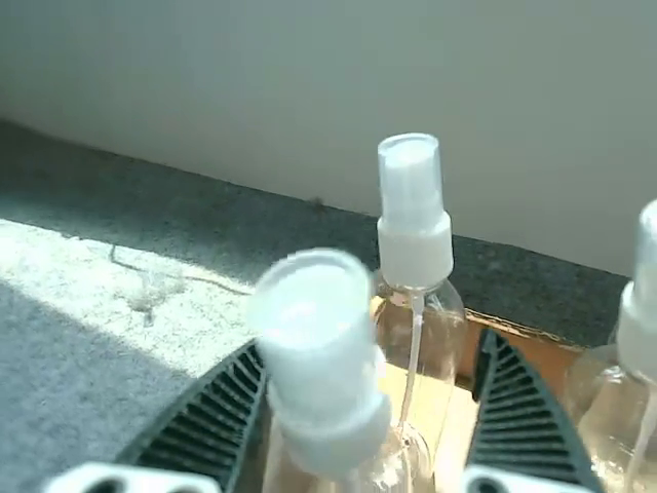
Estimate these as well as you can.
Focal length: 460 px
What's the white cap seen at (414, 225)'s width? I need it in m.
0.018 metres.
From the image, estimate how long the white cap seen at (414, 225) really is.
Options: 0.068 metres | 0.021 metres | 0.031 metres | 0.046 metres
0.046 metres
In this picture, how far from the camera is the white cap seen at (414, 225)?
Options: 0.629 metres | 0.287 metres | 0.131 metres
0.131 metres
